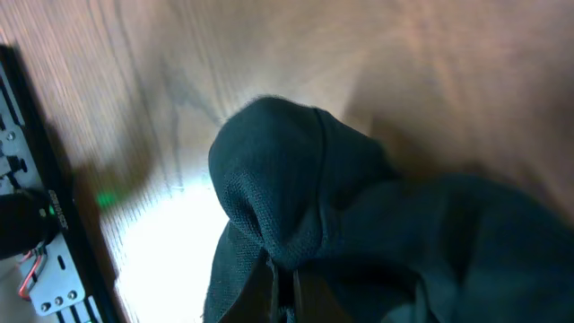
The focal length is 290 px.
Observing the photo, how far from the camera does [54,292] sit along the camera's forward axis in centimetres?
30.4

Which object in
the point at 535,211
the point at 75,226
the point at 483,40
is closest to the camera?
the point at 535,211

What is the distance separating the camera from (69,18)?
0.325 meters

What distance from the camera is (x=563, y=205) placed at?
23.5cm

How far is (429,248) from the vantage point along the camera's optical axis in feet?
0.705

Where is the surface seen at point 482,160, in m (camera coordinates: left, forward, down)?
(-0.169, 0.245, 0.000)

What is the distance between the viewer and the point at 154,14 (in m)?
0.303

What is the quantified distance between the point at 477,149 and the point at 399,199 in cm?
9.0

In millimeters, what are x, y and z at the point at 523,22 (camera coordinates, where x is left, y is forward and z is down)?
(-196, 237, -112)

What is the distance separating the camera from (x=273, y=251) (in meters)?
0.085

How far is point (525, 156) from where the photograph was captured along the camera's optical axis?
0.239 m

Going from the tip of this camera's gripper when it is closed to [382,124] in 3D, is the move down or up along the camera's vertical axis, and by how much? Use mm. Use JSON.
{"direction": "up", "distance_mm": 67}

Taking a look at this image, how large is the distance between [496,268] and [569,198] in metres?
0.091

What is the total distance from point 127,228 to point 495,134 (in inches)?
14.56

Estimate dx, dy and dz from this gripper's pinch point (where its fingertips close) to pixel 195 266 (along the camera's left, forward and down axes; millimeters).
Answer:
(93, 207, 75)

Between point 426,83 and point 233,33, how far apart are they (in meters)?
0.187

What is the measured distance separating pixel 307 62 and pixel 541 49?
0.628ft

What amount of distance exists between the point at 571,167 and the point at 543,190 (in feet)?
0.090

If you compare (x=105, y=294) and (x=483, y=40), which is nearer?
(x=483, y=40)

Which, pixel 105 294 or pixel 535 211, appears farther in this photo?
pixel 105 294

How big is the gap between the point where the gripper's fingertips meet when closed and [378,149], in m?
0.181

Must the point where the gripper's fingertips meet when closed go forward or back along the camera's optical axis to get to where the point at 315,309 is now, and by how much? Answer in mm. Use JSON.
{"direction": "back", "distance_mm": 35}

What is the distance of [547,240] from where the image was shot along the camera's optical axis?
8.37 inches

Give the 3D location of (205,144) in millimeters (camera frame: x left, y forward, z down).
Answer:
(80, 295, -16)

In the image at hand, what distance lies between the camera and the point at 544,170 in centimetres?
23.7

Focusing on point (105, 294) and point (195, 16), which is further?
point (105, 294)

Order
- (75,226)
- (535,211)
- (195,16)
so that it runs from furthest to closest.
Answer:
(75,226) → (195,16) → (535,211)
